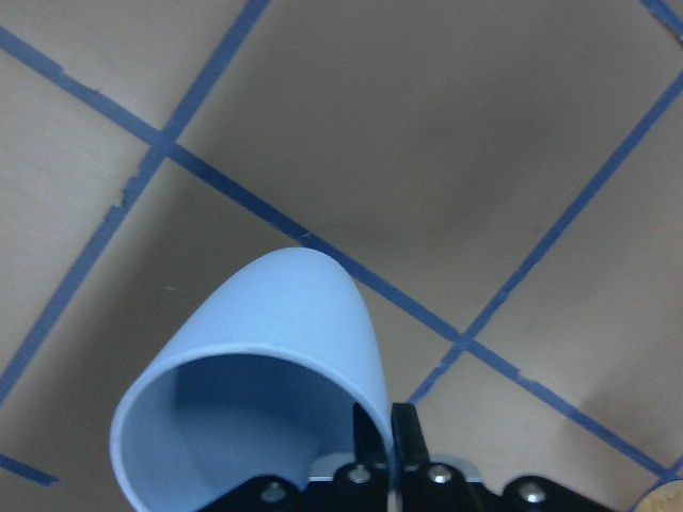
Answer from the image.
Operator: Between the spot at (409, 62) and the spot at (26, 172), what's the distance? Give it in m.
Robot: 0.230 m.
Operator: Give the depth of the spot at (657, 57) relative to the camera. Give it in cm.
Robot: 31.3 cm.
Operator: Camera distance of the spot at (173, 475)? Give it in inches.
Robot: 6.4 in.
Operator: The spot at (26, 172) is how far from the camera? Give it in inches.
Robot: 11.1 in.
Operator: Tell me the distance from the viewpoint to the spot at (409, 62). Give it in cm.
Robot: 29.3 cm.
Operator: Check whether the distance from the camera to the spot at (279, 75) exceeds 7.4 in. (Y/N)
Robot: Y.
